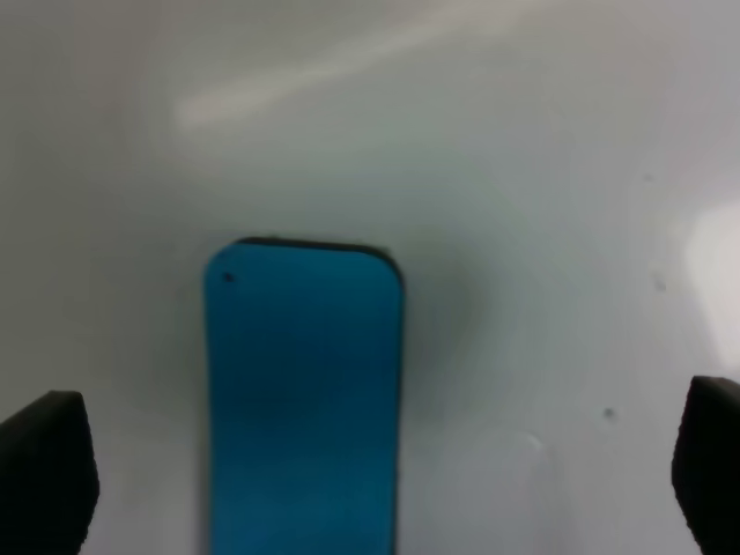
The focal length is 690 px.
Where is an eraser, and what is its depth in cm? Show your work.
Pixel: (303, 392)
Edge pixels: (209, 396), (399, 396)
Size in pixels = 399 − 209 = 190 px
True size ≈ 5.2 cm
Distance from the camera = focal length × true size / size in pixels = 690 × 5.2 / 190 = 18.9 cm
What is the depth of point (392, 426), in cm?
18.5
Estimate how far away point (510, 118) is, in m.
0.18
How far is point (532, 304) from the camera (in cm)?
18.3
